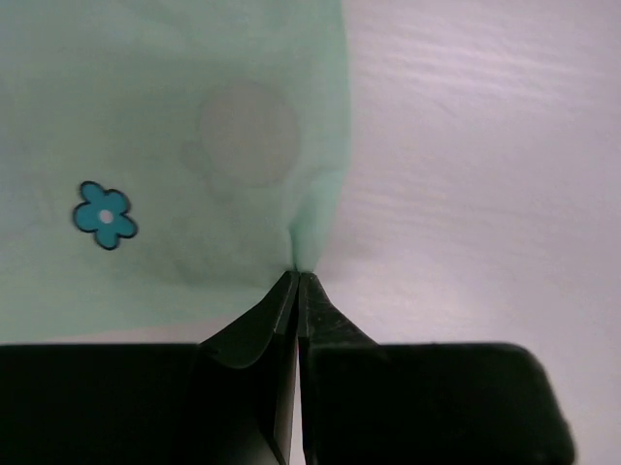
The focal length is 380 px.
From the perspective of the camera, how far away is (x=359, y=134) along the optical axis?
135 mm

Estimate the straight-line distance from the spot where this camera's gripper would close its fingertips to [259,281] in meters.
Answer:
0.017

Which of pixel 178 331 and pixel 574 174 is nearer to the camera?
pixel 574 174

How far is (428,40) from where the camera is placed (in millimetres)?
124

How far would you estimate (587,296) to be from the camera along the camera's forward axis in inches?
6.04

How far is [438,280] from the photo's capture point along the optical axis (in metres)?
0.153

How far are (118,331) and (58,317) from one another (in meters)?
0.027

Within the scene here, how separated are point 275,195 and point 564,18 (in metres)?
0.112

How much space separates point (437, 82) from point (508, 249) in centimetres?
7.0

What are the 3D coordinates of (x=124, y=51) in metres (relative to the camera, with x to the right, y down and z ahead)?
(-0.064, -0.063, 0.128)

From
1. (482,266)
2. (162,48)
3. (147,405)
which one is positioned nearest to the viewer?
(147,405)

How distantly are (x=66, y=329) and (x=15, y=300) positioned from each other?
0.079ft

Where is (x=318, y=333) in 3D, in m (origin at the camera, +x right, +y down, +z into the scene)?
(0.001, 0.021, 0.084)

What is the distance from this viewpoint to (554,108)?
0.130 meters

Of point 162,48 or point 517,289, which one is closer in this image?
point 162,48

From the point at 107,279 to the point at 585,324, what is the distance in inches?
7.93

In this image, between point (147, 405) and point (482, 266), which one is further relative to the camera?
point (482, 266)

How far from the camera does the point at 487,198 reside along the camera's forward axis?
0.141 m

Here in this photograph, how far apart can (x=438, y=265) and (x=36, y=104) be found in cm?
16.1

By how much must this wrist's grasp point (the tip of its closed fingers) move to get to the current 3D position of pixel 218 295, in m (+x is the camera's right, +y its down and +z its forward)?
(-0.034, 0.008, 0.009)

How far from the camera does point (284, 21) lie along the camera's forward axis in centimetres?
12.4

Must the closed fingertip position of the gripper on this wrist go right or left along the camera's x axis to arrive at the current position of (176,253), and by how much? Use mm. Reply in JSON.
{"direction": "left", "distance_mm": 49}

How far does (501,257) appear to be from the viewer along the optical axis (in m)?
0.149

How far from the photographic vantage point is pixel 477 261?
0.490ft

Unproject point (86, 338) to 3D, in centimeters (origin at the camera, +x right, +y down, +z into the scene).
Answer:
(-10.2, 4.5, 16.9)

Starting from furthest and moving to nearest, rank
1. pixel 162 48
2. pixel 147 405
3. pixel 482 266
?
pixel 482 266, pixel 162 48, pixel 147 405

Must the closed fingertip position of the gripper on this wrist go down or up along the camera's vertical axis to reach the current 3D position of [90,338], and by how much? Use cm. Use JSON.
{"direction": "down", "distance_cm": 2.9}
